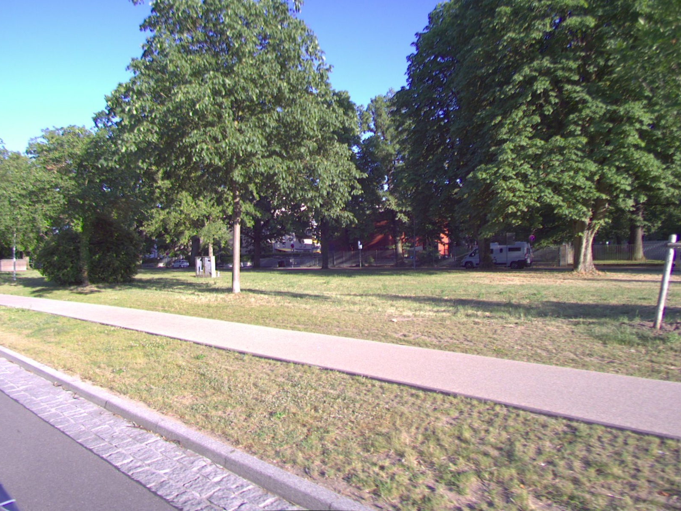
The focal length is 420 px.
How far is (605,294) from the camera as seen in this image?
12.7 m

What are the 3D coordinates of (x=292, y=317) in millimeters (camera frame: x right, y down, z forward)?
(-1011, 1256, 8836)

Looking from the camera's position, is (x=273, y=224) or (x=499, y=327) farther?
(x=273, y=224)

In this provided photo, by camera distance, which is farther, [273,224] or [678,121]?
[273,224]

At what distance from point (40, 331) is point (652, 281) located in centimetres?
1998

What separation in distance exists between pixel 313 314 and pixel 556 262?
45.0m

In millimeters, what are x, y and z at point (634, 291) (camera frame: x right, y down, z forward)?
(8816, 1041, 13479)

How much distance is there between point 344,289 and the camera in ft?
54.2

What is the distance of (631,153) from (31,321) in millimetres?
19929

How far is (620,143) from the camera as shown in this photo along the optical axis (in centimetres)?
1750

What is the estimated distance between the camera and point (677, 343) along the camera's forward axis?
5632 millimetres

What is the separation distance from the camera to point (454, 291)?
14.3m

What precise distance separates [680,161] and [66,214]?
23.7 metres

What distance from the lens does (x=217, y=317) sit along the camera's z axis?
371 inches

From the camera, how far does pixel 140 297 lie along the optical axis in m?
13.7

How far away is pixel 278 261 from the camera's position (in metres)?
66.2

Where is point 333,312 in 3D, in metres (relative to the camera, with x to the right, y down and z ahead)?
(-0.17, 1.19, 9.10)

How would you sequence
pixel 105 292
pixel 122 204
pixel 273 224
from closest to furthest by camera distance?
pixel 105 292, pixel 122 204, pixel 273 224

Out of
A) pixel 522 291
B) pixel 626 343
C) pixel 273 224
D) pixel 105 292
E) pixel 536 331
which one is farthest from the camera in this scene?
pixel 273 224

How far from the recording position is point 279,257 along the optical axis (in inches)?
2905

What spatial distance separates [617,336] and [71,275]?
20493 millimetres

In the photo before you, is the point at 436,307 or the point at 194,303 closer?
the point at 436,307

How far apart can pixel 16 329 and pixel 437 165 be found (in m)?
23.6
